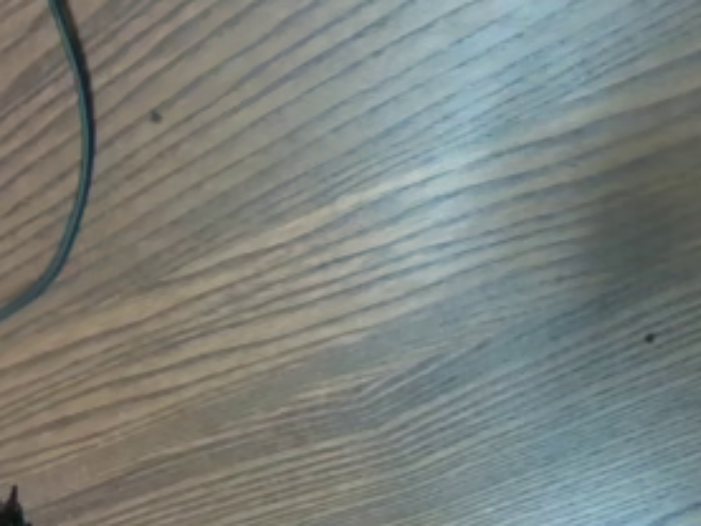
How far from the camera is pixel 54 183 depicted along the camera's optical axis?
35.9 cm

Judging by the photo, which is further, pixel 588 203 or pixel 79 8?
pixel 79 8

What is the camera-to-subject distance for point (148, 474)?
37.9 cm

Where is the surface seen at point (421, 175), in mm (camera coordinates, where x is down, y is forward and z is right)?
(-33, 313, 28)

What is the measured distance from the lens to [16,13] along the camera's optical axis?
34.6cm

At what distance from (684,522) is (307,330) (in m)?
0.17

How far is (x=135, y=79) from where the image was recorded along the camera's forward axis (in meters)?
0.34

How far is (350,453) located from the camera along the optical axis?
0.35m

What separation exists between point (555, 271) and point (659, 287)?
0.04m

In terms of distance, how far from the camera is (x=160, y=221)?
34.9cm

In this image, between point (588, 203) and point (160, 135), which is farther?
point (160, 135)

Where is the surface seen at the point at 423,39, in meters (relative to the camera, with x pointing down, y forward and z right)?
(-0.083, 0.302, 0.028)

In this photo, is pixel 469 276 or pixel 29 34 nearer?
pixel 469 276

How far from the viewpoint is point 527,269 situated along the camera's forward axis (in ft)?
1.02

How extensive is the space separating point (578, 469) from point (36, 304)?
0.24 m

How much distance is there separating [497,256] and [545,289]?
2.2cm

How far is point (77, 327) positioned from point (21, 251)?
4.0 centimetres

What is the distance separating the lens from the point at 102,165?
1.150 ft

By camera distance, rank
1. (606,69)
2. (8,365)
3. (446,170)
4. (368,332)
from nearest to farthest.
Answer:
(606,69) → (446,170) → (368,332) → (8,365)

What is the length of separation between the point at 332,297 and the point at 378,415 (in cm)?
5.3

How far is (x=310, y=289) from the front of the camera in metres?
0.34

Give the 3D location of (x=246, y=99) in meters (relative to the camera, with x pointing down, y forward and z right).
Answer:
(-0.064, 0.327, -0.040)

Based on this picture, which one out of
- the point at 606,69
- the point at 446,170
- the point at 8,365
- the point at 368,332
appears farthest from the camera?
the point at 8,365
